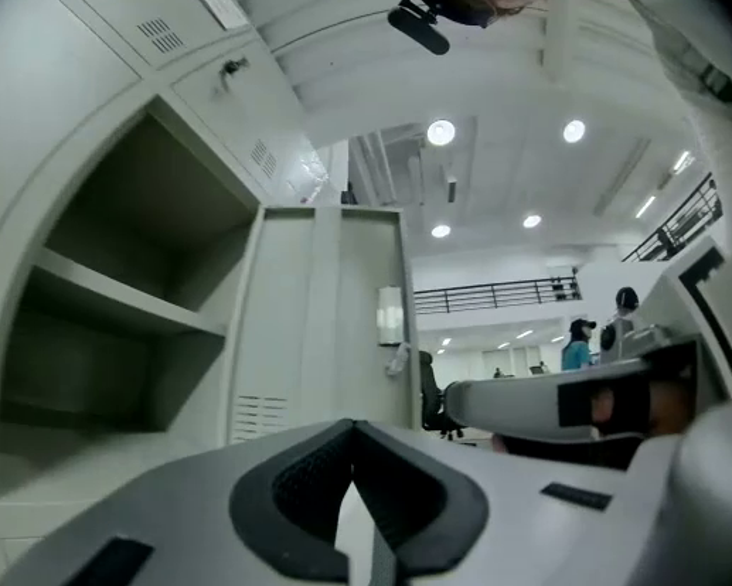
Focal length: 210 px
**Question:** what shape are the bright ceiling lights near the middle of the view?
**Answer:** round

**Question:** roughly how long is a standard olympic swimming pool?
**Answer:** 50 metres

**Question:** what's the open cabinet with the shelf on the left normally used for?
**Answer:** storing things

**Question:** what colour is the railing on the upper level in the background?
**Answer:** the railing is black.

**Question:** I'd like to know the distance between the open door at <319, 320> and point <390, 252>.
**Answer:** 162mm

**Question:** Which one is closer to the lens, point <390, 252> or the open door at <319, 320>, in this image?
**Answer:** The open door at <319, 320>

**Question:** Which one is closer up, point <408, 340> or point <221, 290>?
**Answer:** Point <408, 340>

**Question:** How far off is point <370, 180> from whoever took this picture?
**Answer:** 4489mm

